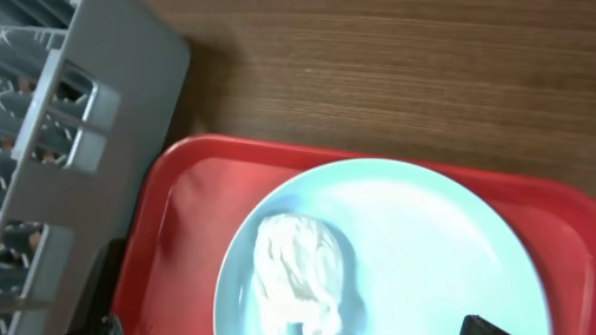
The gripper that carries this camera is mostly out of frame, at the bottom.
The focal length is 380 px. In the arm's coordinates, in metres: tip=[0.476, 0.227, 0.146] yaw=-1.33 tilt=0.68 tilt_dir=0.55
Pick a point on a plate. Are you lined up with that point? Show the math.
Plate: pixel (441, 265)
Where the gripper would land, going straight down: (348, 300)
Error right in the picture ~ 0.054 m
Error up in the picture ~ 0.021 m
Picture right, in the arm's axes = (cos(yaw), sin(yaw)) = (cos(-1.33), sin(-1.33)) = (0.238, -0.971)
Picture up, in the arm's axes = (-sin(yaw), cos(yaw)) = (0.971, 0.238)
Move = error right * picture right + error up * picture up = 0.054 * (0.238, -0.971) + 0.021 * (0.971, 0.238) = (0.033, -0.047) m
Target = tip + move = (0.476, 0.227) + (0.033, -0.047) = (0.509, 0.180) m
Distance to move = sqrt(0.033**2 + (-0.047)**2) = 0.057 m
Lined up (within 0.02 m)? 0.057 >= 0.02, so no
